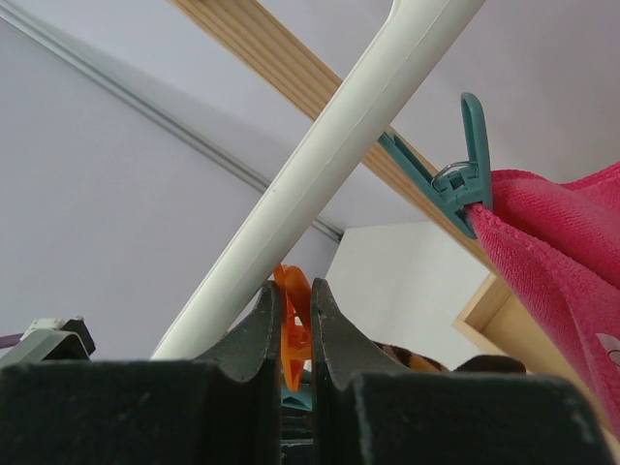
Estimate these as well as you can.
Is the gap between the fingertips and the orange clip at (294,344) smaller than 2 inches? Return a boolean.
True

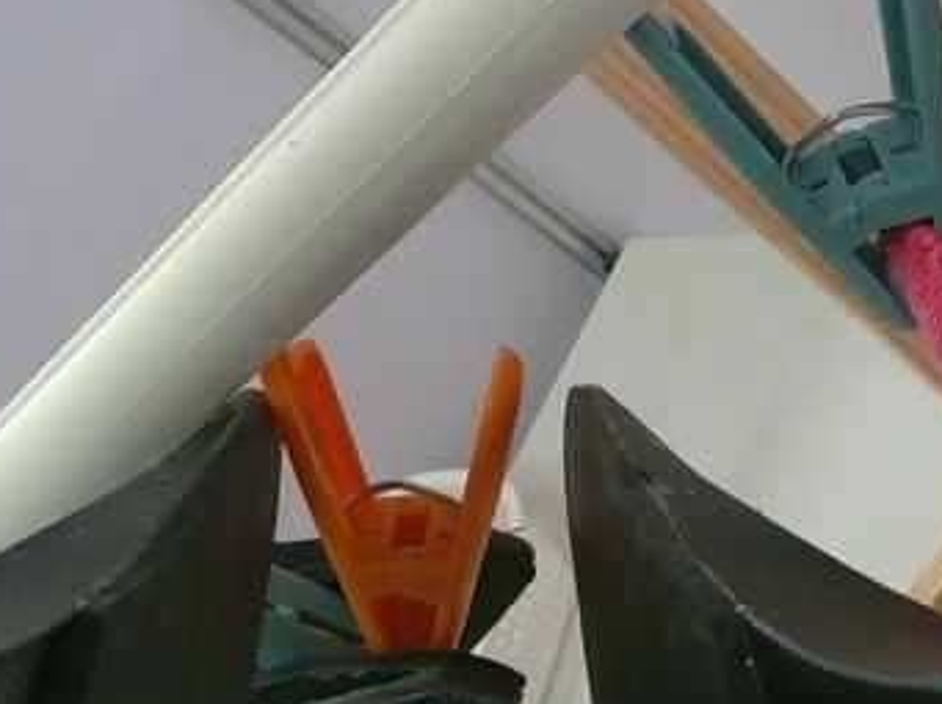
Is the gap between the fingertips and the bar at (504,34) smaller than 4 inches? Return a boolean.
True

